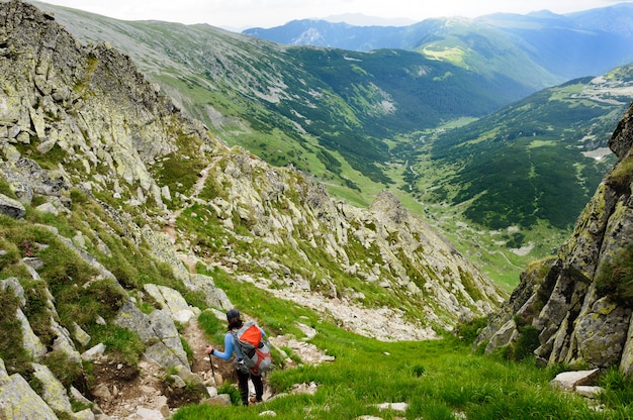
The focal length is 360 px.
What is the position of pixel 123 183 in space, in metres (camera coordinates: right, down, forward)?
(-24.03, -3.34, 44.69)

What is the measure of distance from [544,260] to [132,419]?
24.3 metres

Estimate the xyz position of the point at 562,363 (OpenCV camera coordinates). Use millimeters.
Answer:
(8067, 5052, 11734)

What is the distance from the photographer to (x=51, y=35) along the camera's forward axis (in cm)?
4884

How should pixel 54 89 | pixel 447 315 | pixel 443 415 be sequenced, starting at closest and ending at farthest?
pixel 443 415
pixel 54 89
pixel 447 315

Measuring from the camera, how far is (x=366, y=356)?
23125 millimetres

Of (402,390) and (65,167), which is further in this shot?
(65,167)

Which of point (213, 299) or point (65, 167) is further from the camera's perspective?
point (65, 167)

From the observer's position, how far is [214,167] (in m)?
64.3

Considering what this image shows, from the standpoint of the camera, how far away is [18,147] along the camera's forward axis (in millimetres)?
34906

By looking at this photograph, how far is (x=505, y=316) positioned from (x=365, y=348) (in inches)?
412

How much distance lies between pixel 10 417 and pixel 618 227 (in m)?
18.7

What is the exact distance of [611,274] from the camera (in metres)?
11.9

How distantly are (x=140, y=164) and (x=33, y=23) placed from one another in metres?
22.6

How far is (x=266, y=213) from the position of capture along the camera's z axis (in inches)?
2520

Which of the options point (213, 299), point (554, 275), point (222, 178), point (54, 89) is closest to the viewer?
point (554, 275)

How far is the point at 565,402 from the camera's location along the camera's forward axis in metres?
7.66

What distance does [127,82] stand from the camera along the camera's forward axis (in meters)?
60.8

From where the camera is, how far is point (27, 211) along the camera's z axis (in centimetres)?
1772

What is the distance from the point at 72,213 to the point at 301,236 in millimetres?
49078

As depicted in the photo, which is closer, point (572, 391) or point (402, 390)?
point (572, 391)

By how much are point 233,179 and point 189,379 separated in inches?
2085

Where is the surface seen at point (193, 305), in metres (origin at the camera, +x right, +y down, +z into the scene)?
(-7.34, 5.71, 21.41)
